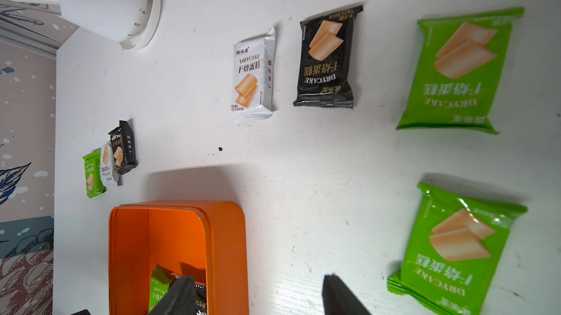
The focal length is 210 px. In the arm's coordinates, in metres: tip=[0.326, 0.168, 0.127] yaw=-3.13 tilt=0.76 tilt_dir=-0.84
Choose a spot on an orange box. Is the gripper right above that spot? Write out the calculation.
Orange box: at (184, 235)
Spot straight below the gripper: (325, 234)
Gap right in the picture ≈ -0.188 m
Gap up in the picture ≈ -0.024 m
Picture right, in the arm's axes = (cos(yaw), sin(yaw)) = (cos(-3.13), sin(-3.13)) = (-1.000, -0.012)
Picture up, in the arm's axes = (-sin(yaw), cos(yaw)) = (0.012, -1.000)
Move = gap right · picture right + gap up · picture up = -0.188 · (-1.000, -0.012) + (-0.024) · (0.012, -1.000) = (0.188, 0.026) m
Target = tip + move = (0.326, 0.168) + (0.188, 0.026) = (0.514, 0.194) m
Length of the move = √(0.188² + 0.026²) = 0.190 m
Lined up (within 0.02 m)? 0.190 ≥ 0.02, so no
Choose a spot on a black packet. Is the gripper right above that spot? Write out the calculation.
Black packet: at (324, 89)
Spot straight below the gripper: (325, 234)
Gap right in the picture ≈ 0.005 m
Gap up in the picture ≈ 0.119 m
Picture right, in the arm's axes = (cos(yaw), sin(yaw)) = (cos(-3.13), sin(-3.13)) = (-1.000, -0.012)
Picture up, in the arm's axes = (-sin(yaw), cos(yaw)) = (0.012, -1.000)
Move = gap right · picture right + gap up · picture up = 0.005 · (-1.000, -0.012) + 0.119 · (0.012, -1.000) = (-0.004, -0.119) m
Target = tip + move = (0.326, 0.168) + (-0.004, -0.119) = (0.322, 0.049) m
Length of the move = √((-0.004)² + (-0.119)²) = 0.119 m
Lined up (within 0.02 m)? 0.119 ≥ 0.02, so no
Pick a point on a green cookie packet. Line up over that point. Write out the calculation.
Green cookie packet: at (159, 279)
Spot straight below the gripper: (325, 234)
Gap right in the picture ≈ -0.213 m
Gap up in the picture ≈ -0.077 m
Picture right, in the arm's axes = (cos(yaw), sin(yaw)) = (cos(-3.13), sin(-3.13)) = (-1.000, -0.012)
Picture up, in the arm's axes = (-sin(yaw), cos(yaw)) = (0.012, -1.000)
Move = gap right · picture right + gap up · picture up = -0.213 · (-1.000, -0.012) + (-0.077) · (0.012, -1.000) = (0.212, 0.080) m
Target = tip + move = (0.326, 0.168) + (0.212, 0.080) = (0.538, 0.248) m
Length of the move = √(0.212² + 0.080²) = 0.227 m
Lined up before moving (within 0.02 m)? 0.227 ≥ 0.02, so no
